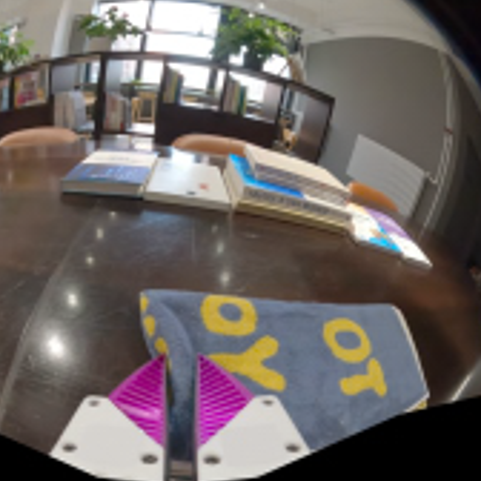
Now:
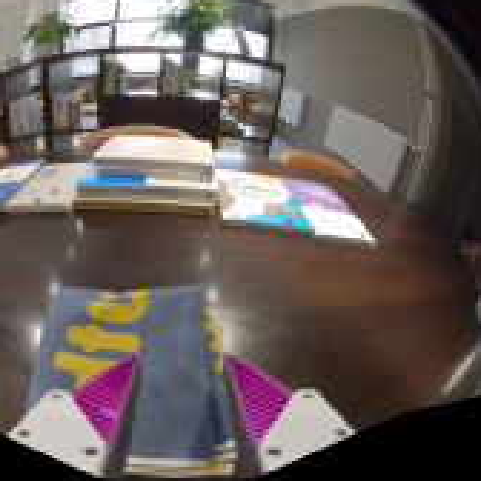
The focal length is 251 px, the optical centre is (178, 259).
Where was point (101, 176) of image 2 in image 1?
[261, 182]
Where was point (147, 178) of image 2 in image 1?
[303, 193]
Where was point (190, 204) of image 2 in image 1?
[334, 223]
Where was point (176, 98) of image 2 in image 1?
[234, 117]
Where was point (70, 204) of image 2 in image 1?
[235, 204]
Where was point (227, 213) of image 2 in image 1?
[357, 234]
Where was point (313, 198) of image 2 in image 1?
[389, 228]
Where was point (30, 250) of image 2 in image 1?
[217, 247]
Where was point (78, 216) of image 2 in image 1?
[244, 218]
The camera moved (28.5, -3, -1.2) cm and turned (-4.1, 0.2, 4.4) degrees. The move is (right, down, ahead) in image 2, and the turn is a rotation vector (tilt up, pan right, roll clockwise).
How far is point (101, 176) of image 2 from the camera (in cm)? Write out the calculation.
Match in image 1: (261, 182)
Lens distortion: too large to triangulate
Depth ≈ 43.6 cm
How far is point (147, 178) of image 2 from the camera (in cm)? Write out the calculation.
Match in image 1: (303, 193)
Lens distortion: too large to triangulate
Depth ≈ 43.6 cm
